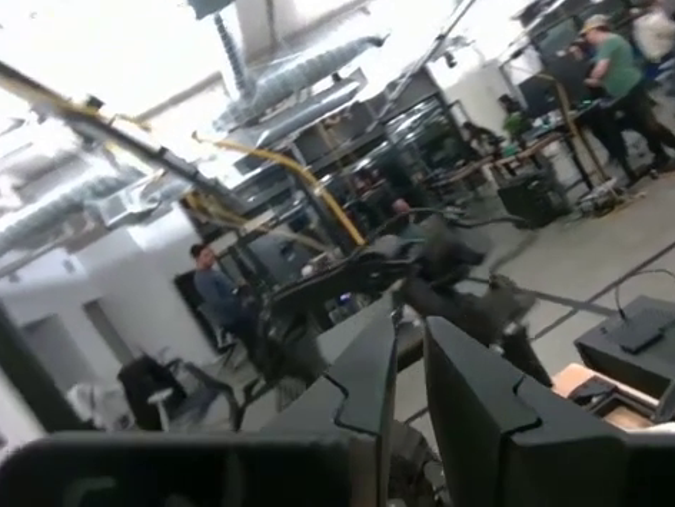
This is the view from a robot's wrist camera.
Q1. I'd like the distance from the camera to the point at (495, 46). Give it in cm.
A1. 532 centimetres

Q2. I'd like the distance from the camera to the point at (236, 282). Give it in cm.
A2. 452 centimetres

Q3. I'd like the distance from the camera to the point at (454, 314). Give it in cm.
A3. 55 centimetres

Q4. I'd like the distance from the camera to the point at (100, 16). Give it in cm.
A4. 301 centimetres

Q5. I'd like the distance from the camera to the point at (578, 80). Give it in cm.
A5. 454 centimetres

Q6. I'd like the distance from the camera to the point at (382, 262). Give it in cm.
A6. 57 centimetres

